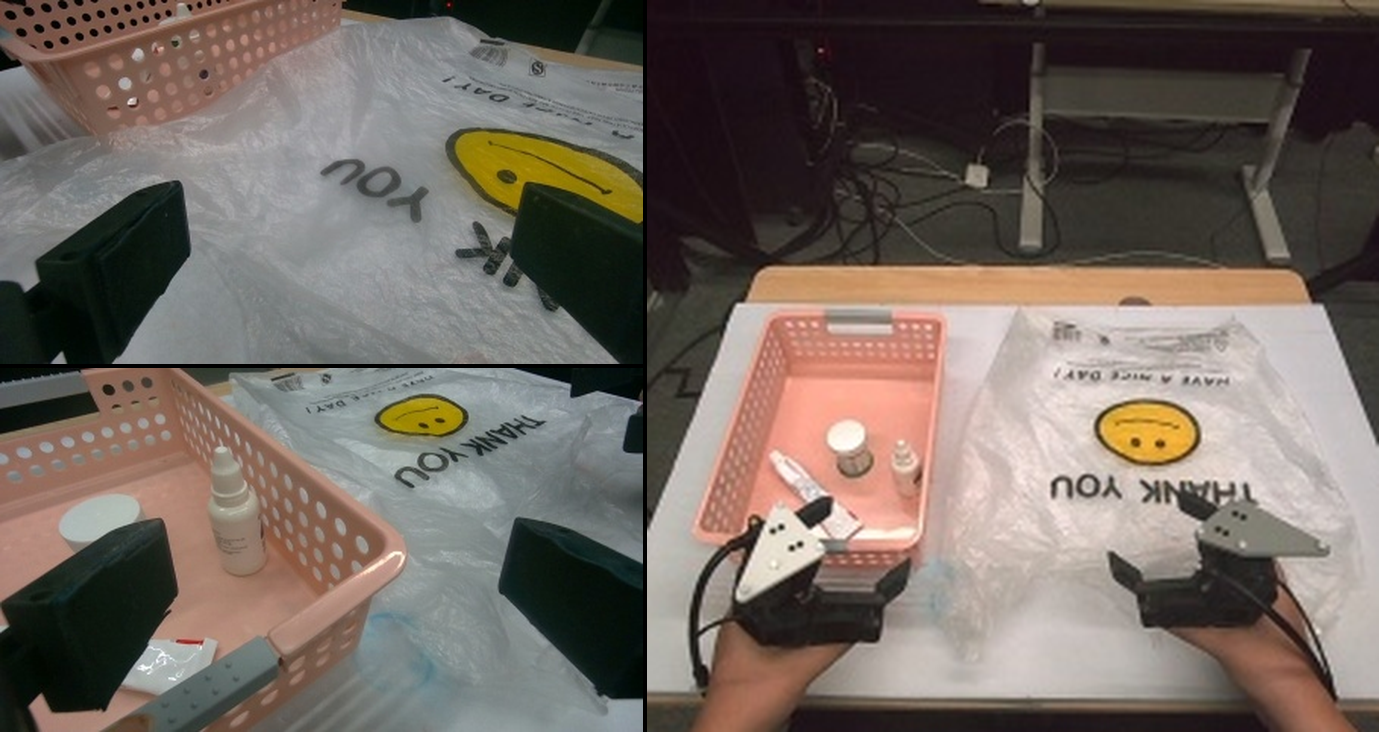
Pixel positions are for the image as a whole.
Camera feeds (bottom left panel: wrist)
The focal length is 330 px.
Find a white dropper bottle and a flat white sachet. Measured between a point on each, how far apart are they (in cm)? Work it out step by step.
White dropper bottle: at (236, 520), depth ≈ 18.7 cm
Flat white sachet: at (172, 661), depth ≈ 17.5 cm
Offset in the image plane ≈ 8.3 cm
Depth offset = 18.7 - 17.5 = 1.2 cm
Total distance = √(offset in the image plane² + depth offset²) = √(8.3² + 1.2²) = 8.4 cm
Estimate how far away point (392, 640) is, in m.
0.19
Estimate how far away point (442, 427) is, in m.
0.36
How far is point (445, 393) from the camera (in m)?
0.42
